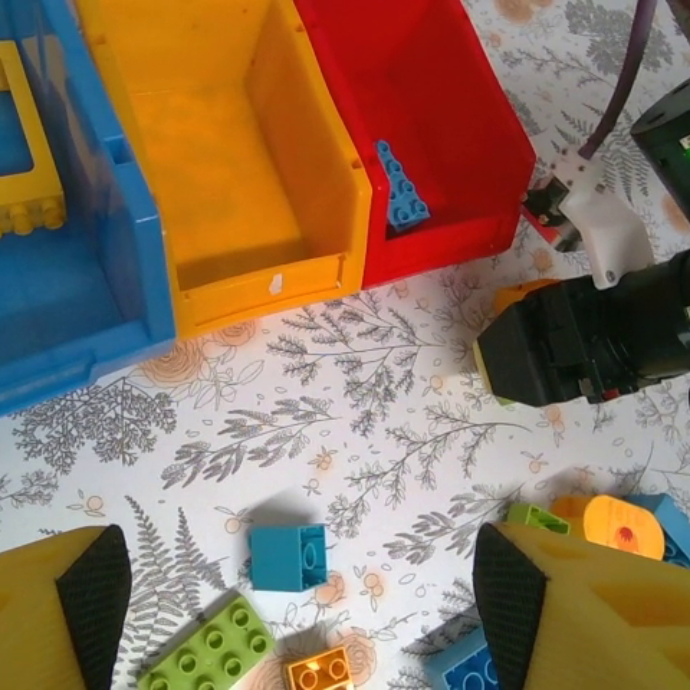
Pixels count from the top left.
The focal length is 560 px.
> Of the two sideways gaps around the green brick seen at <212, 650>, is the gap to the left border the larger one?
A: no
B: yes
A
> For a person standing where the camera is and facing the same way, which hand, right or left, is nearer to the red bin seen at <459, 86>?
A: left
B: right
B
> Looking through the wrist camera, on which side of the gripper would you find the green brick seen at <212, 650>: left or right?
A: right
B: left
B
